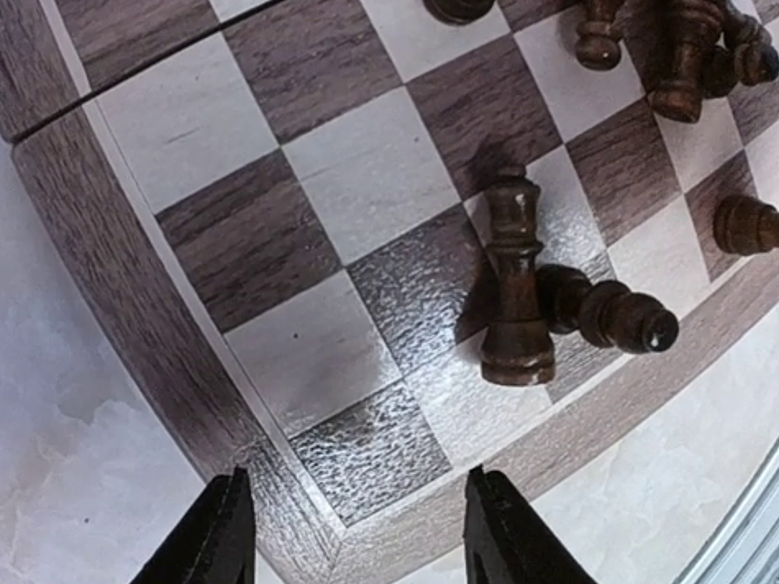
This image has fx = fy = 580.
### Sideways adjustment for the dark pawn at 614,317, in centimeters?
Should be 5.0 cm right.

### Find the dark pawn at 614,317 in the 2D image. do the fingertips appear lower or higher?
The fingertips are lower in the 2D image.

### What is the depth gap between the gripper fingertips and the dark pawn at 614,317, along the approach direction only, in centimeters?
2.2 cm.

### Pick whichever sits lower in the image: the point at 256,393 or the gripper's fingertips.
The gripper's fingertips are lower in the image.

